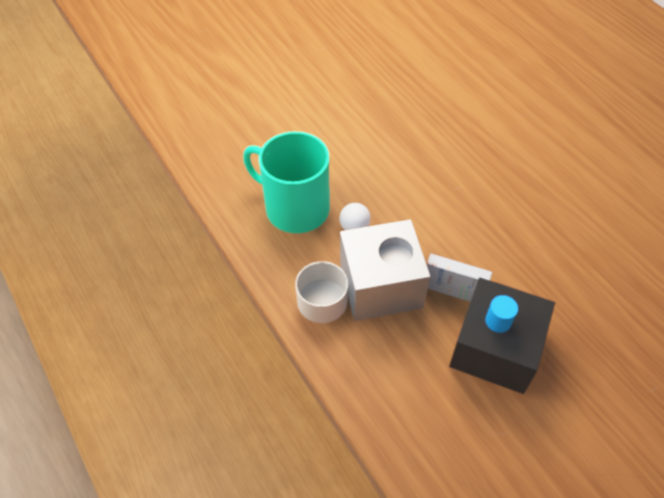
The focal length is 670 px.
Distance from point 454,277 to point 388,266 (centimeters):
8.6
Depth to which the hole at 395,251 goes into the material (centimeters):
1.6
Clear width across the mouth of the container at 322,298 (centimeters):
5.9
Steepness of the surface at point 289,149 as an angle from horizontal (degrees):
90
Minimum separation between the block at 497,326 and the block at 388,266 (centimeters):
5.1
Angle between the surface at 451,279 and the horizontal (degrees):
90
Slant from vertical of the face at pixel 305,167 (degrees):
0
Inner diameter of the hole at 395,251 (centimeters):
4.1
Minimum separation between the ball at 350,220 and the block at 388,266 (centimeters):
3.4
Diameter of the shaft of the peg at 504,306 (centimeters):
2.8
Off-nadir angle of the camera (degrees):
35
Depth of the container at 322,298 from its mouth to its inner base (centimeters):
3.8
